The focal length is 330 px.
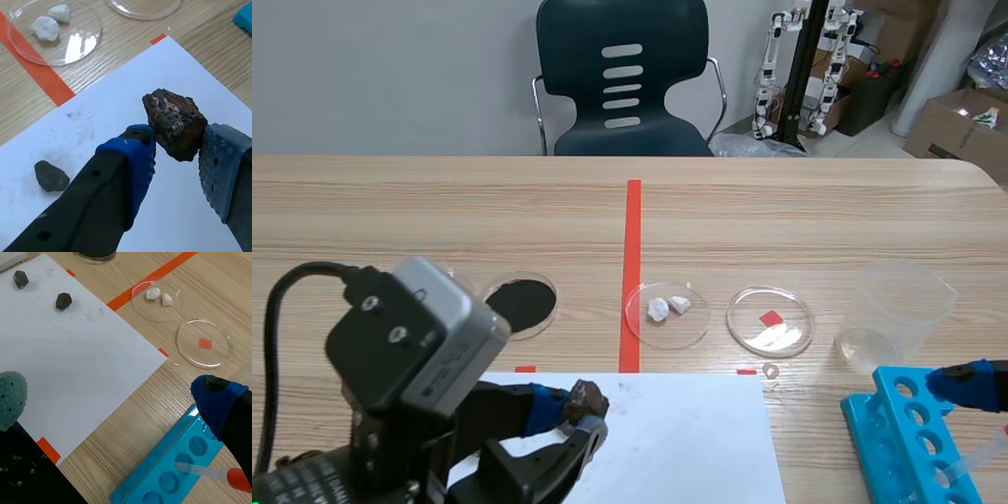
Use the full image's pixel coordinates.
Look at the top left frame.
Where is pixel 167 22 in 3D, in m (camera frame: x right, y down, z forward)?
(0.045, -0.110, 0.351)

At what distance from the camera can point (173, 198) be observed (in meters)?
0.264

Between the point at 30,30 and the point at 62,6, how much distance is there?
40 millimetres

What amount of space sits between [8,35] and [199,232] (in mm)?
259

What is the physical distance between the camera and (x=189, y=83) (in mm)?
317

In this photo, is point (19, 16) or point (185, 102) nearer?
point (185, 102)

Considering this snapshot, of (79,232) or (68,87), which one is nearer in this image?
(79,232)

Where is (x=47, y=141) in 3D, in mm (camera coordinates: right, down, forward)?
(-67, 14, 283)

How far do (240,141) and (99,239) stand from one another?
0.202 feet

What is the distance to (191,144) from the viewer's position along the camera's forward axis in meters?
0.144

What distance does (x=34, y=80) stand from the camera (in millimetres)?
310

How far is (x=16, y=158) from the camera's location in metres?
0.275

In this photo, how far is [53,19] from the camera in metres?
0.338

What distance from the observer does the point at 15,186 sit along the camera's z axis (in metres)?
0.264

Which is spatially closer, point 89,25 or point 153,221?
point 153,221

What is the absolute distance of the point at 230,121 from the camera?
0.300 metres

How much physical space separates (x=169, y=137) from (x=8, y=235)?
0.551 feet
